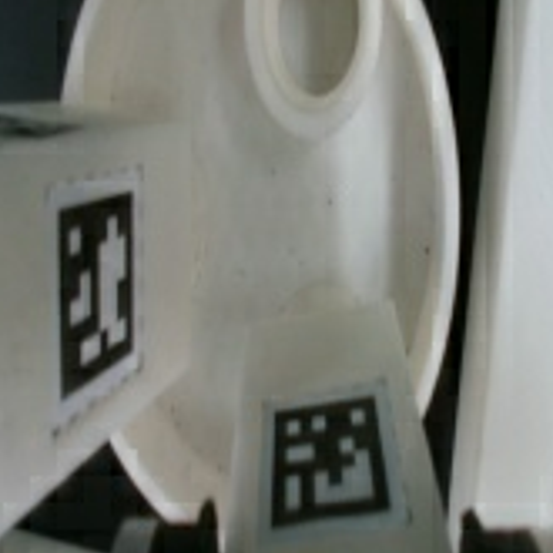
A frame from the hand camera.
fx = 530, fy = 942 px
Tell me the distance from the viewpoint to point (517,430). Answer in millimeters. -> 128mm
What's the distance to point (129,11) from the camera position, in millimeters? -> 158mm
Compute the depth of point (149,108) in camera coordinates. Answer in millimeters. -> 161mm
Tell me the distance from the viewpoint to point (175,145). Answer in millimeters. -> 153mm
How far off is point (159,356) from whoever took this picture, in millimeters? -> 152mm
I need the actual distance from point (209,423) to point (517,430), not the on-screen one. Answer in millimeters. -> 91mm
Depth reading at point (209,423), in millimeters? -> 170mm
